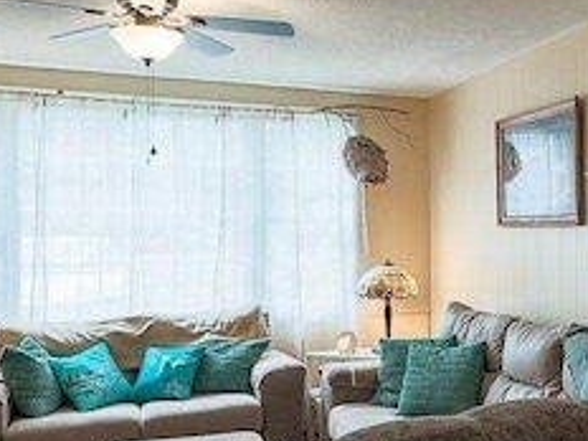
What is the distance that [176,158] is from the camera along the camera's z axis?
5.21 metres

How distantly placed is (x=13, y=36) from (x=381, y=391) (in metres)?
2.70

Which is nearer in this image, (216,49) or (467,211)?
(216,49)

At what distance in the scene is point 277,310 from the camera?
17.4 ft

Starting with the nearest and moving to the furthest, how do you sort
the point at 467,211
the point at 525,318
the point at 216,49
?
the point at 216,49, the point at 525,318, the point at 467,211

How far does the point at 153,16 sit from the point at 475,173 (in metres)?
2.51

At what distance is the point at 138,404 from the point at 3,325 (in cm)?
94

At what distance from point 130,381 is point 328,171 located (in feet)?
6.22

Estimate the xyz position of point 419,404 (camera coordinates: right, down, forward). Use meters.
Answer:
(0.67, 0.97, 3.90)

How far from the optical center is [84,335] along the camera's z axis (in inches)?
185

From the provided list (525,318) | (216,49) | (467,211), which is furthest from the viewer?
(467,211)

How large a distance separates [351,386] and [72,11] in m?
2.34

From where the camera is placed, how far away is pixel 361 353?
5.01 metres

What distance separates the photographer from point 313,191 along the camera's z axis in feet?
17.6

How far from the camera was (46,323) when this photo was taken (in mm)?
4832

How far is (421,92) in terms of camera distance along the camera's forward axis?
215 inches

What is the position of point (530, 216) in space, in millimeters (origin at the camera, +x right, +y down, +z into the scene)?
(1352, -21, 4178)

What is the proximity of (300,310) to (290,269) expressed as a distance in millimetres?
288

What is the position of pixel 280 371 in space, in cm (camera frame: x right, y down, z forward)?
(-5, 86, 437)

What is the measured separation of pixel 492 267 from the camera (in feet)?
15.4

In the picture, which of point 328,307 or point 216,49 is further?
point 328,307

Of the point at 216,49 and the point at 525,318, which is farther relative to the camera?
the point at 525,318

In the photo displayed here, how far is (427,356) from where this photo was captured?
407 centimetres
